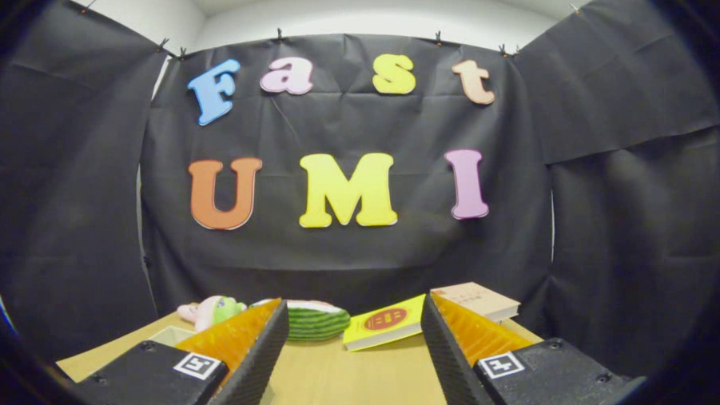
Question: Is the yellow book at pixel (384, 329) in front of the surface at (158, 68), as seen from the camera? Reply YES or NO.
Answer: YES.

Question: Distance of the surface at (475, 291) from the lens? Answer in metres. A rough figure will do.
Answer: 0.76 metres.

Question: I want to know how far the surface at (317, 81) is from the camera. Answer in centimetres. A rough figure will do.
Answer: 109 centimetres.

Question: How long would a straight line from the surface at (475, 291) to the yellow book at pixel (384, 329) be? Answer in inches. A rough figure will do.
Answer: 14 inches.

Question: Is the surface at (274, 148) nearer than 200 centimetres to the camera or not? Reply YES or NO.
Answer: YES.

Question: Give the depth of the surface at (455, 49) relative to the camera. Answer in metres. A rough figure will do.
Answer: 1.14 metres.

